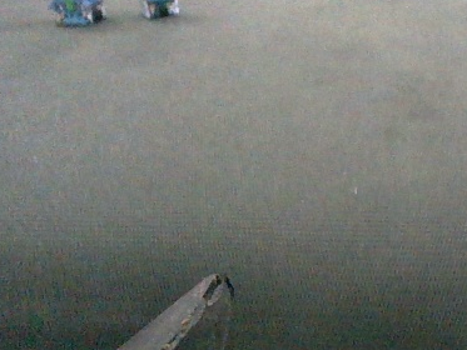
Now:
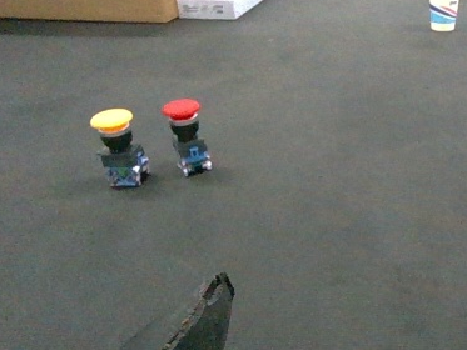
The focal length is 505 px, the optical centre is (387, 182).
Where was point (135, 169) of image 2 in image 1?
[86, 3]
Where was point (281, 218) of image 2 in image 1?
[257, 43]
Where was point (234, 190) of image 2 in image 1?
[204, 27]
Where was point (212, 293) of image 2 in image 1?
on the gripper
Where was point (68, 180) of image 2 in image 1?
[7, 21]
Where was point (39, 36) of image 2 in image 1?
out of view
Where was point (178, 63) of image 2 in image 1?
out of view
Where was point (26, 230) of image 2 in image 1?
out of view
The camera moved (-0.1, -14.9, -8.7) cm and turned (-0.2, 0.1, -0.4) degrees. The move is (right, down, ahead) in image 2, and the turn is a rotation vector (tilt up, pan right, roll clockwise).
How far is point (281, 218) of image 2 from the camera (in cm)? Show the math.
Same point in image 1: (257, 43)
Lens distortion: small
With the camera's turn undone = (257, 43) rotated by (0.2, -0.1, 0.4) degrees = (257, 40)
Parallax in y = 40 − 218 = -178 px
Pixels from centre = 40 − 182 = -142 px
Depth = (focal length × move down − pixels from centre × move ahead) / parallax = (505 × (-14.9) − (-142) × (-8.7)) / (-178) = (-7524.5 − 1235.4) / (-178) = -8759.9 / (-178) = 49.2 cm
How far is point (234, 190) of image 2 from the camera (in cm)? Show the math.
Same point in image 1: (204, 27)
Lens distortion: small
With the camera's turn undone = (204, 27) rotated by (0.2, -0.1, 0.4) degrees = (204, 24)
Parallax in y = 24 − 190 = -166 px
Pixels from centre = 24 − 182 = -158 px
Depth = (focal length × move down − pixels from centre × move ahead) / parallax = (505 × (-14.9) − (-158) × (-8.7)) / (-166) = (-7524.5 − 1374.6) / (-166) = -8899.1 / (-166) = 53.6 cm
